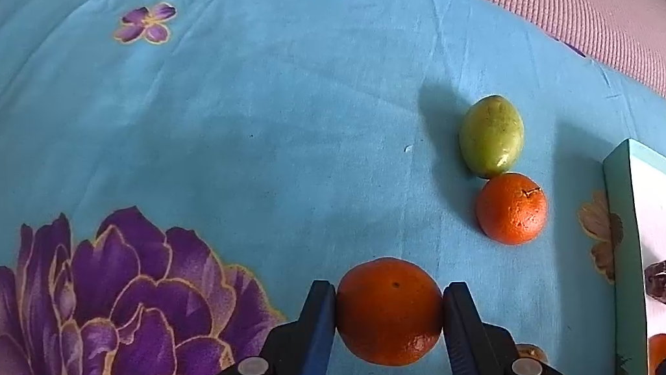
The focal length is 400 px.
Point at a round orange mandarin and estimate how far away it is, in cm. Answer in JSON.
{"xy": [389, 311], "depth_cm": 11.2}
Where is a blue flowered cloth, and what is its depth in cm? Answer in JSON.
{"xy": [184, 132], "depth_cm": 18.0}
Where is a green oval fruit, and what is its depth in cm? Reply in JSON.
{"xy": [490, 136], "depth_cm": 21.1}
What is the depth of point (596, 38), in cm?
40.1
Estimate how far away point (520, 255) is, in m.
0.206
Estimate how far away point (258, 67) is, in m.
0.214
